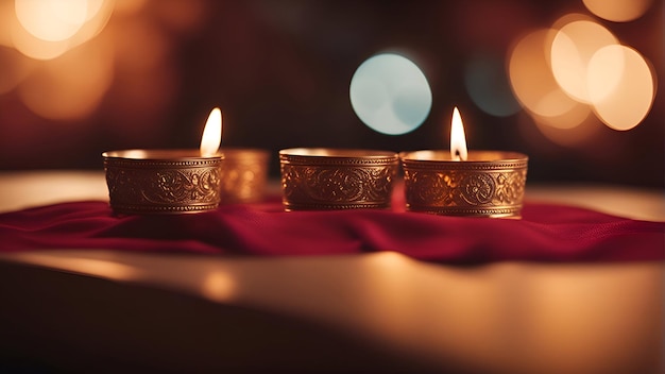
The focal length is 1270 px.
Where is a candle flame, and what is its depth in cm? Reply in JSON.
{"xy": [457, 137], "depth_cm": 57.1}
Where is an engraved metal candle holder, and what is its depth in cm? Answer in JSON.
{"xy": [465, 183], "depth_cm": 54.9}
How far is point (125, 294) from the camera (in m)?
0.483
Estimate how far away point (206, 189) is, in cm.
55.4
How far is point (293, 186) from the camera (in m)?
0.562
